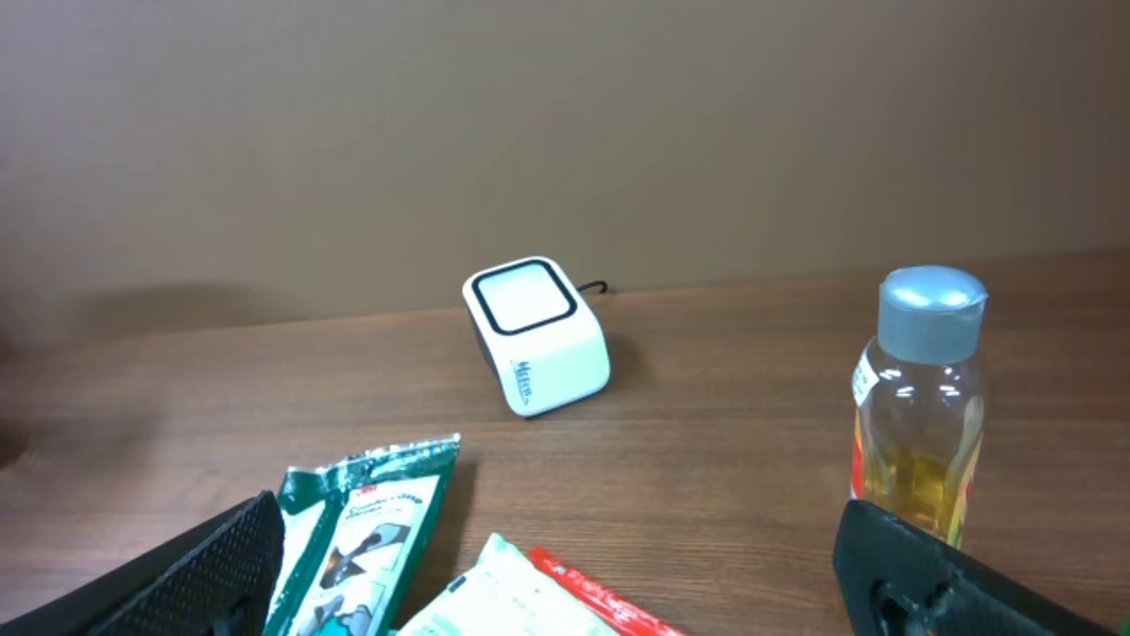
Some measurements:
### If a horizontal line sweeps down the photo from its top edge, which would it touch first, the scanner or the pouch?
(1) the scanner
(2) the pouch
(1) the scanner

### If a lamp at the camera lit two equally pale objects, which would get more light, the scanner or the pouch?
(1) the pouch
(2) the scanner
(1) the pouch

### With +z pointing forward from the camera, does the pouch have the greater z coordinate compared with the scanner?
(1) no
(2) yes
(1) no

